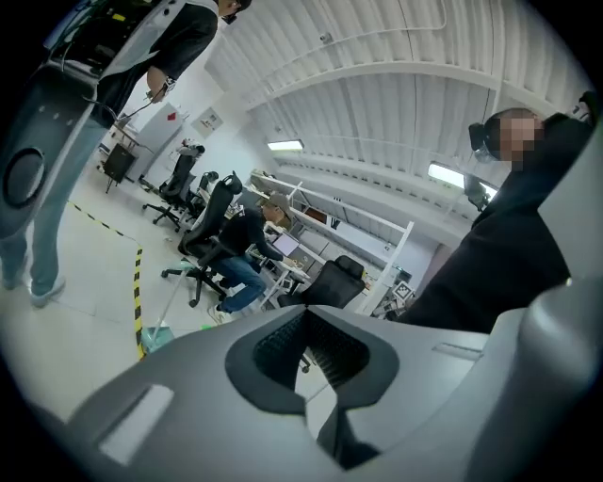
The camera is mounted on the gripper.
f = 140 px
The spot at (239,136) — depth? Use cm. 299.9
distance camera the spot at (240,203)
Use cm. 260.6
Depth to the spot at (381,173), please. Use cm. 219.1
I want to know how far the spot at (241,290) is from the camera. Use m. 1.203
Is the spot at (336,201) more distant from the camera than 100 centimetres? yep
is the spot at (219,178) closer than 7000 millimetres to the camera yep
